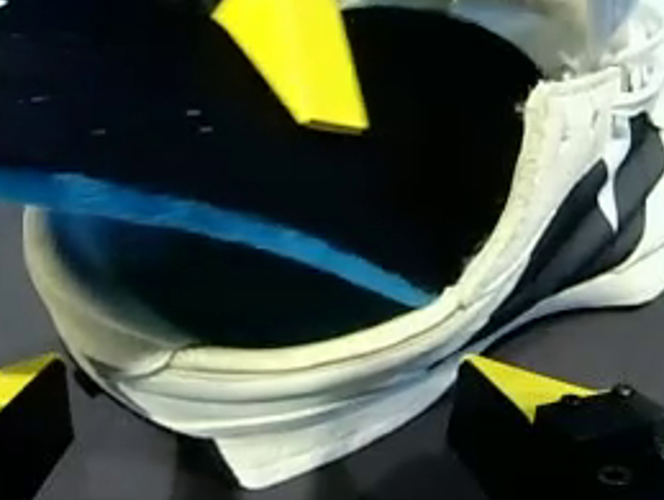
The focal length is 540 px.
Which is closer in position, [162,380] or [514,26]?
[162,380]

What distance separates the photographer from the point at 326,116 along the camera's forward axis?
10.4 centimetres

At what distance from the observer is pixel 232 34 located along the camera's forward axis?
0.352 feet

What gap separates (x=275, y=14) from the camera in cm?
10.1

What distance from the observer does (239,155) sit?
0.085 m

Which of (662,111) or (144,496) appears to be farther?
(144,496)

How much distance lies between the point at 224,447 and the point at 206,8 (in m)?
0.129

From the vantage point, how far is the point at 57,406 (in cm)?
10.5

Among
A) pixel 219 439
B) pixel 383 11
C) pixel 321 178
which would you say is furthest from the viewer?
pixel 219 439

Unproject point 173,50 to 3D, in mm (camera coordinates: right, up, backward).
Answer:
(-29, 36, -90)

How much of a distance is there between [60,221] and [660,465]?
0.118 meters

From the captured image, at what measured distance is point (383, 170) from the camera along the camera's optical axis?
112 millimetres

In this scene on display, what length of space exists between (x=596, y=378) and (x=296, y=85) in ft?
0.485

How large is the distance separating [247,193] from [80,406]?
170 millimetres

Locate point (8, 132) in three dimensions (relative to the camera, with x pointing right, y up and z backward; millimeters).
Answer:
(-40, 13, -57)

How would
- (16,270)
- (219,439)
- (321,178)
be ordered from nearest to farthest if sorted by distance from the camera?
(321,178)
(219,439)
(16,270)

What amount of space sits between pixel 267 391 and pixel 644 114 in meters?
0.130

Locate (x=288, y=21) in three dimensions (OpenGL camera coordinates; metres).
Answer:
(-0.008, 0.045, -0.101)

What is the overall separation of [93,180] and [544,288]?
0.410 ft

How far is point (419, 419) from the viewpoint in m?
0.182

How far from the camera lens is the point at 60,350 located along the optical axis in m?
0.218

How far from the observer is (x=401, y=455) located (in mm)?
177

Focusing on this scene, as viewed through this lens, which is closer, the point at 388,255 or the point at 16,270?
the point at 388,255
